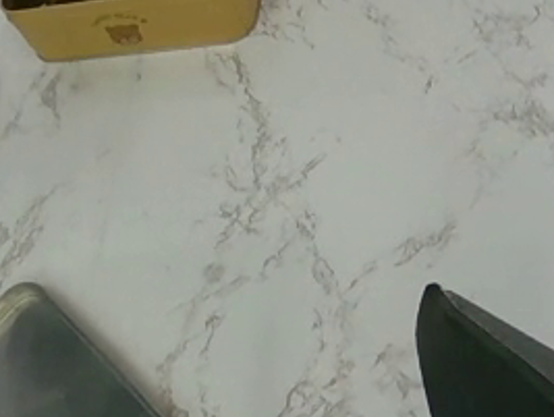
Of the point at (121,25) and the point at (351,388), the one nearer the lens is the point at (351,388).
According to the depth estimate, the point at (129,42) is 57.4 cm from the camera.
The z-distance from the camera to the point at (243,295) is 47.0 cm.
